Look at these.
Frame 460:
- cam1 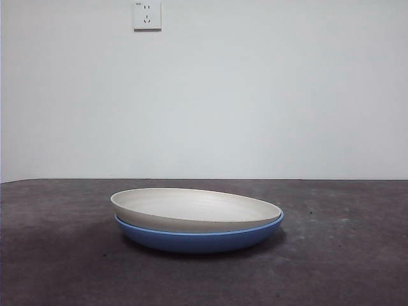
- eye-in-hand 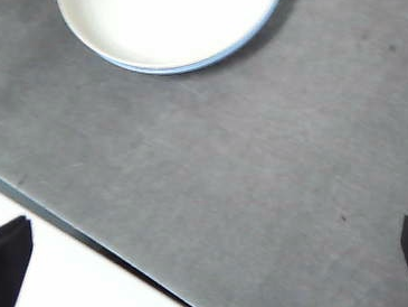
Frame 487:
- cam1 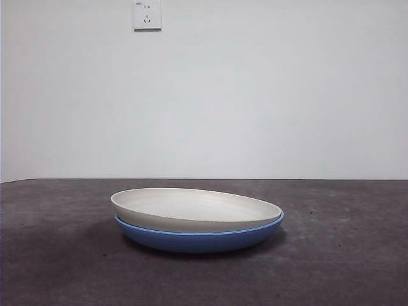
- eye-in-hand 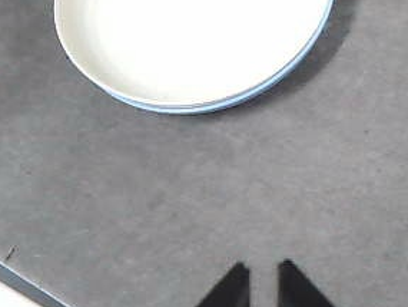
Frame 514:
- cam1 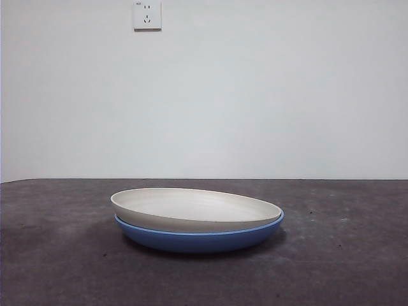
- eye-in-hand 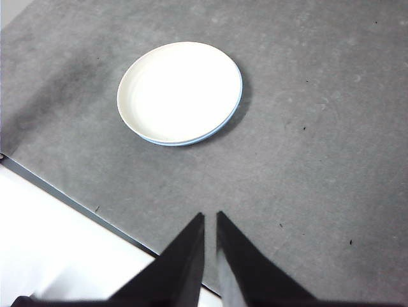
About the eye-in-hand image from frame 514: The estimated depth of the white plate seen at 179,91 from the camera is 49.2 centimeters.
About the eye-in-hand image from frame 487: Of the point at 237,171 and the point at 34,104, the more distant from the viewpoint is the point at 34,104.
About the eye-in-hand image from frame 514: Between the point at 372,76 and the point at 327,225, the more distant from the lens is the point at 372,76.
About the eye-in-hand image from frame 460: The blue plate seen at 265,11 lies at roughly 41.2 centimeters from the camera.
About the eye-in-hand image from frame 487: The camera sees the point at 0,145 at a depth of 49.1 centimeters.
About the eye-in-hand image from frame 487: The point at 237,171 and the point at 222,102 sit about 4.7 centimeters from each other.
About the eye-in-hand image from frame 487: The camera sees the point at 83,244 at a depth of 43.6 centimeters.
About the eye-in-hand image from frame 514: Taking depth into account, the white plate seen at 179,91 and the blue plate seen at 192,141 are 11.1 centimeters apart.
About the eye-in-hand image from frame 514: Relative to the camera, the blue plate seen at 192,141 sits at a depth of 42.7 centimeters.
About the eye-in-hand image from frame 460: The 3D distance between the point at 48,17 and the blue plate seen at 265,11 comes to 21.9 centimeters.
